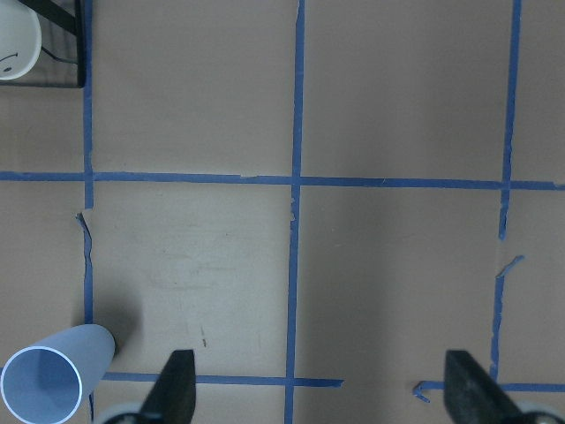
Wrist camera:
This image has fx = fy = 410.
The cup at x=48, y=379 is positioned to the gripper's left.
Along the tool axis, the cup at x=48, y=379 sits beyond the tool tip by 26.3 centimeters.
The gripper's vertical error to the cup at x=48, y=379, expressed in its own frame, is 14.9 centimeters down.
